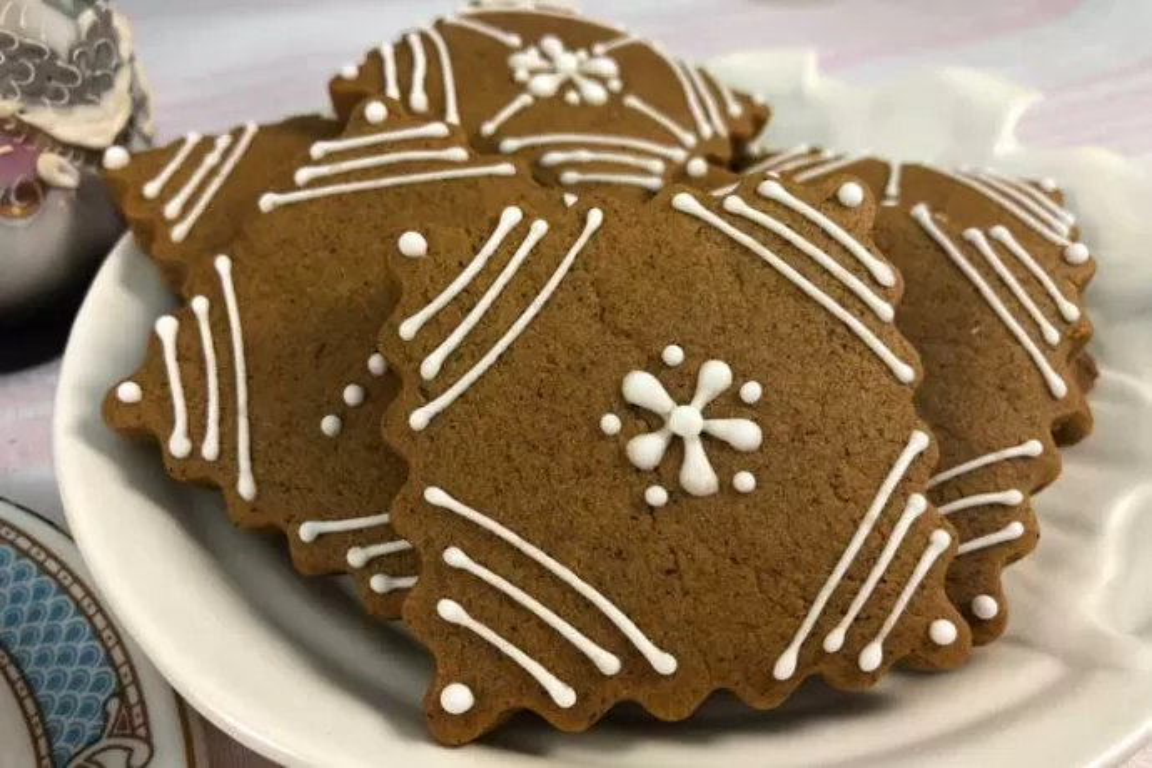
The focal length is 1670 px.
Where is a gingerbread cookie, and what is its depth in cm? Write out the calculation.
Pixel: (666, 461)
Opposite edges: (396, 526), (912, 401)
Span in pixels = sqrt((912 - 396)^2 + (526 - 401)^2) = 531 px
True span ≈ 7.0 cm
Depth = focal length * true span / span in pixels = 1670 * 7.0 / 531 = 22.0 cm
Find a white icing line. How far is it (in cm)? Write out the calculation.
Pixel: (381, 184)
Opposite edges: (261, 201), (515, 167)
Span in pixels = sqrt((515 - 261)^2 + (201 - 167)^2) = 256 px
True span ≈ 3.9 cm
Depth = focal length * true span / span in pixels = 1670 * 3.9 / 256 = 25.4 cm
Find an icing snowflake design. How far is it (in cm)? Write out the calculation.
Pixel: (687, 426)
Opposite edges: (625, 379), (750, 451)
Span in pixels = sqrt((750 - 625)^2 + (451 - 379)^2) = 144 px
True span ≈ 1.9 cm
Depth = focal length * true span / span in pixels = 1670 * 1.9 / 144 = 22.0 cm
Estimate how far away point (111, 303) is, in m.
0.259
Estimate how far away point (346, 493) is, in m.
0.236
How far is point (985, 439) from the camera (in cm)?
23.8
